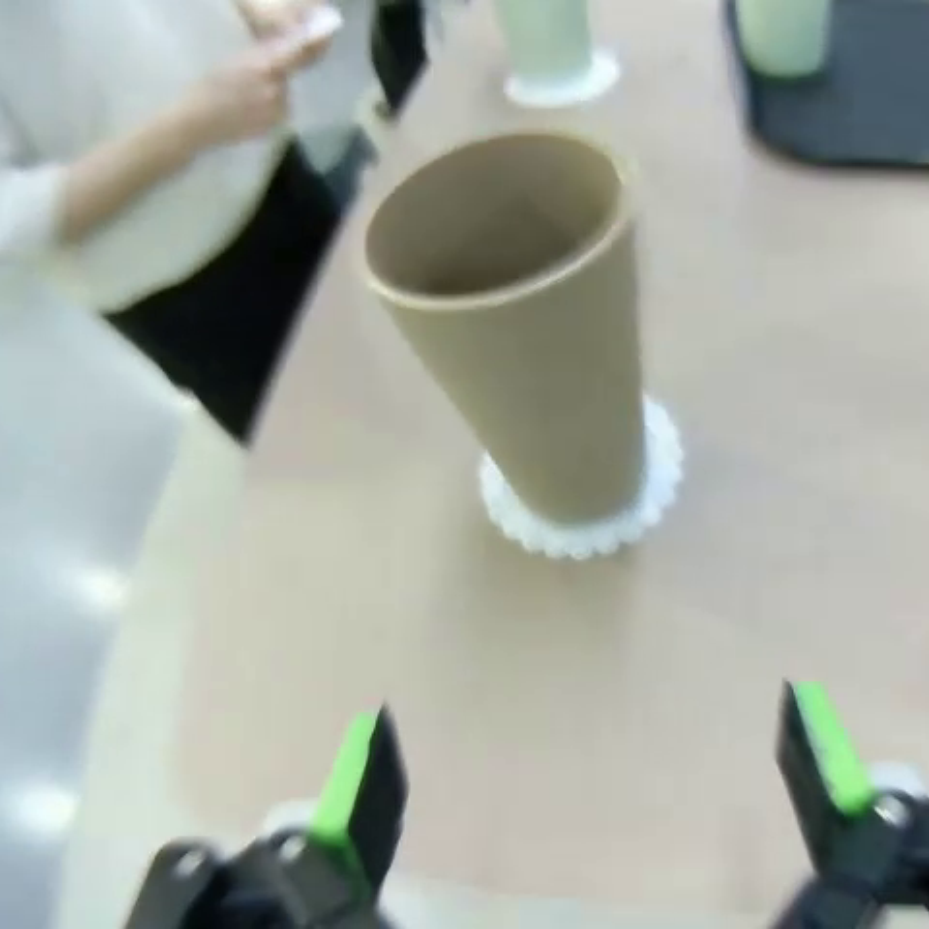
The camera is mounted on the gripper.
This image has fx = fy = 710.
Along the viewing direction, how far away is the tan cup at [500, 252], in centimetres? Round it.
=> 26 cm
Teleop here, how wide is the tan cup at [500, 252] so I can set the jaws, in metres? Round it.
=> 0.07 m
